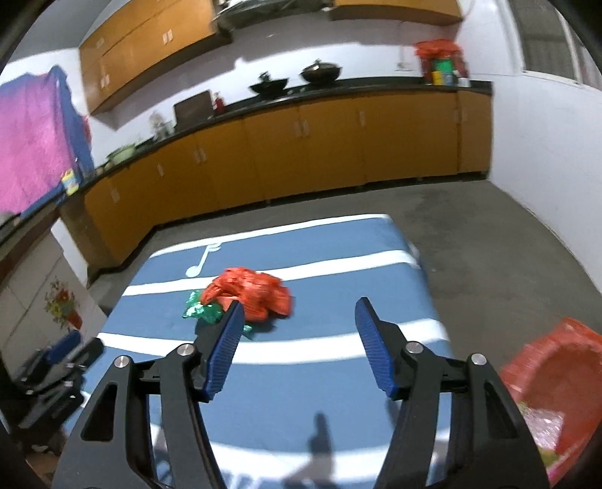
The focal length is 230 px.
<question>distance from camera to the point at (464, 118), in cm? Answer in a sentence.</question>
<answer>Measured from the camera, the point at (464, 118) is 119 cm away.</answer>
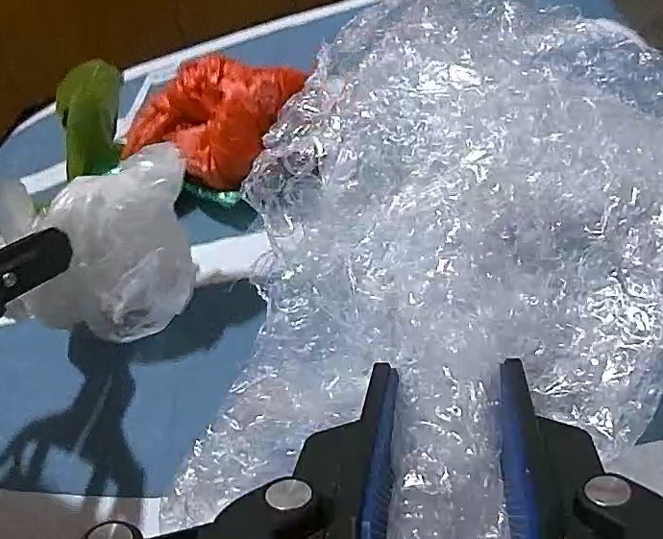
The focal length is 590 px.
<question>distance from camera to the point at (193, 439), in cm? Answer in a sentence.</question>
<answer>Measured from the camera, the point at (193, 439) is 21 cm away.</answer>
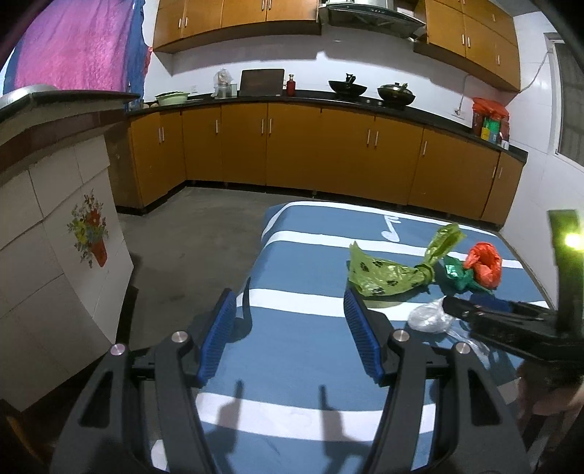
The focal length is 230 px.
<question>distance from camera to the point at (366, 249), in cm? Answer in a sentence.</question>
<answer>Measured from the camera, the point at (366, 249) is 32 cm away.</answer>
